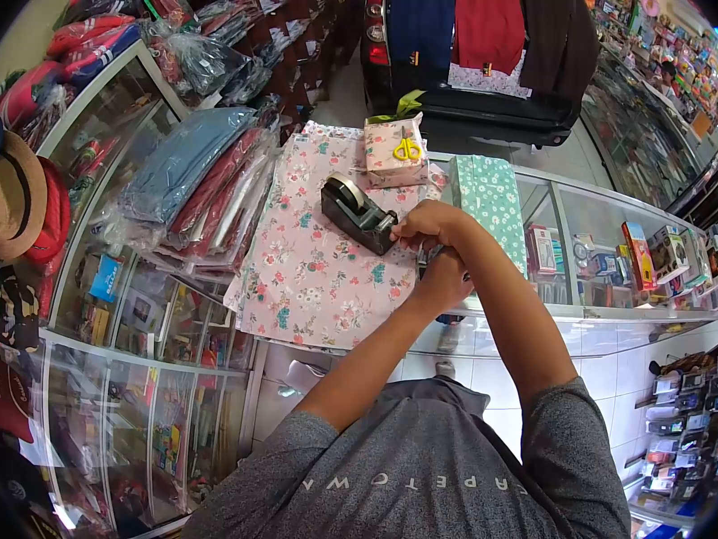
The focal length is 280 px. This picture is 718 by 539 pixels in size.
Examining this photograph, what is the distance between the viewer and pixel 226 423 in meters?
1.185

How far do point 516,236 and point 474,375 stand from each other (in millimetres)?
1163

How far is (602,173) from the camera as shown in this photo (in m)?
1.798

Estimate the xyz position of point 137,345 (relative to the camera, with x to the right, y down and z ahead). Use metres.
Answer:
(-0.747, 0.260, 0.680)

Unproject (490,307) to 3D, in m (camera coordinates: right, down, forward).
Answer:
(0.177, 0.052, 0.340)

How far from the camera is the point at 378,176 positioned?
53.3 cm

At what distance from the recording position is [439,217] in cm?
38.5

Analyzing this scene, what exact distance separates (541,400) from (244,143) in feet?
2.172

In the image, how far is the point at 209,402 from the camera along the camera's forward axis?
126.6 cm

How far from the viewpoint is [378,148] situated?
1.757 ft

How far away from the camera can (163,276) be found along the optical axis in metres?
0.820

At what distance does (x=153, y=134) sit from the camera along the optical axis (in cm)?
69.3

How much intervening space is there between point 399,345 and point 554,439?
274 millimetres

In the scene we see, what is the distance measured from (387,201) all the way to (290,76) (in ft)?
5.228

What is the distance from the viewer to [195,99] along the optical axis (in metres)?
0.723

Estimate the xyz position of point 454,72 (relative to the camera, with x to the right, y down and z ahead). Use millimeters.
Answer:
(506, -1040, 1117)

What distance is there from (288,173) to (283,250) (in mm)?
197

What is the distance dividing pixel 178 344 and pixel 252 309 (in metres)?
0.773
